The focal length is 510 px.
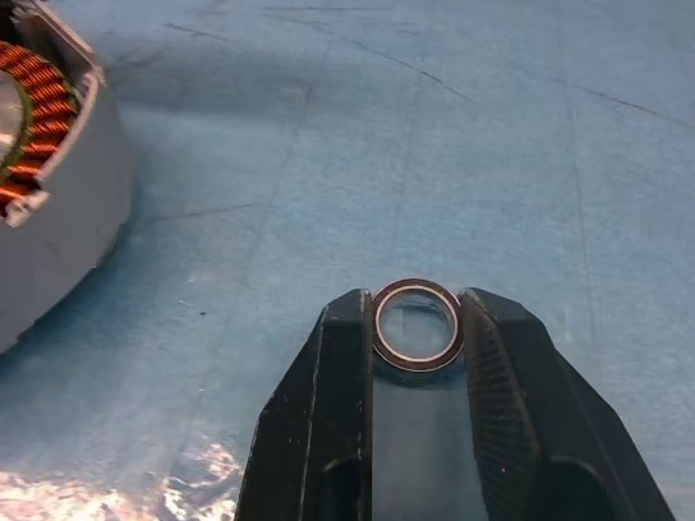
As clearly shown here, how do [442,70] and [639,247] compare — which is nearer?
[639,247]

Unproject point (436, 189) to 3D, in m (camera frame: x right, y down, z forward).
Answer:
(0.026, -0.021, 0.145)

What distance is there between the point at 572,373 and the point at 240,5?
18.9 centimetres

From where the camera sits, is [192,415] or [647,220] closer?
[192,415]

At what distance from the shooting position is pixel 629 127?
16.6 cm

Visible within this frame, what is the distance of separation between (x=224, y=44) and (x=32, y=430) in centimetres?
14.1

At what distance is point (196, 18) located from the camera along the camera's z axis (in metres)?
0.191

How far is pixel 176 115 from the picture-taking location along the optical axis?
0.158 metres

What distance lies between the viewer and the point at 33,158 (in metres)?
0.101

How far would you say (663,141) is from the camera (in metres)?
0.162

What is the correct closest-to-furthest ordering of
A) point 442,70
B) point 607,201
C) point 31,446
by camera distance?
point 31,446 → point 607,201 → point 442,70

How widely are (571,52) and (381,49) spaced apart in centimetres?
7.5

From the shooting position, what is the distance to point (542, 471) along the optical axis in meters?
0.061

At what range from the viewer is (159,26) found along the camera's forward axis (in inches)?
7.37

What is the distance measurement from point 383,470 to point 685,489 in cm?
6.1

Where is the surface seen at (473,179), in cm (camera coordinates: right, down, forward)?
(3.8, -2.4, 14.8)

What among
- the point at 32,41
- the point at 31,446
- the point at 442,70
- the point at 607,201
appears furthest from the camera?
the point at 442,70

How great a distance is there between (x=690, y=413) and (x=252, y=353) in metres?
0.098

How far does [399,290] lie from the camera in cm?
10.7

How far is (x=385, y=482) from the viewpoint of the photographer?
0.096 metres

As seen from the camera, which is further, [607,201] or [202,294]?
[607,201]

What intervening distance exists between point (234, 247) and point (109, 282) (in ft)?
0.102

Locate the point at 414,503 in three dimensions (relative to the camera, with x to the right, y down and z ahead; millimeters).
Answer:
(13, 45, 93)
